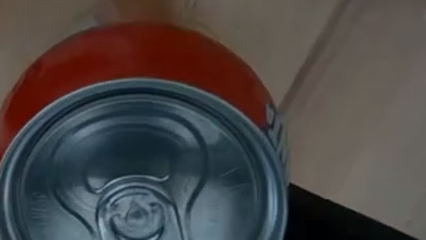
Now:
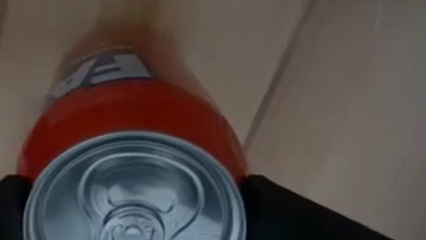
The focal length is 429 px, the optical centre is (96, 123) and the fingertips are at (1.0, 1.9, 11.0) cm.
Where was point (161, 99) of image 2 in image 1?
[180, 42]
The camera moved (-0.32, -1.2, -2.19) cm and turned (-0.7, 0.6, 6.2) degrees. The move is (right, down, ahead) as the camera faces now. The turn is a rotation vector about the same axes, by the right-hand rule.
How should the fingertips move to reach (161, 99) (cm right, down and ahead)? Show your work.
Match in image 1: (180, 42)
Lens distortion: small
Corrected for the turn = (180, 42) rotated by (0.7, -0.6, -6.2) degrees = (166, 28)
Parallax in y = 28 - 99 = -71 px
Pixels from centre = 28 - 123 = -95 px
Depth = (focal length · move down - pixels from centre · move ahead) / parallax = (429 · (-1.2) - (-95) · (-2.19)) / (-71) = (-514.8 - 208.05) / (-71) = -722.85 / (-71) = 10.2 cm
Right of the camera = (x - centre x) · depth / focal length = (161 - 96) · 10.2 / 429 = 1.5 cm
Down from the camera = (y - centre y) · depth / focal length = (99 - 123) · 10.2 / 429 = -0.6 cm
Offset = (right, down, depth) - fingertips = (1.5, -0.6, 10.2) - (1.0, 1.9, 11.0) = (0.5, -2.5, -0.8) cm
Is that point where the fingertips would close? no
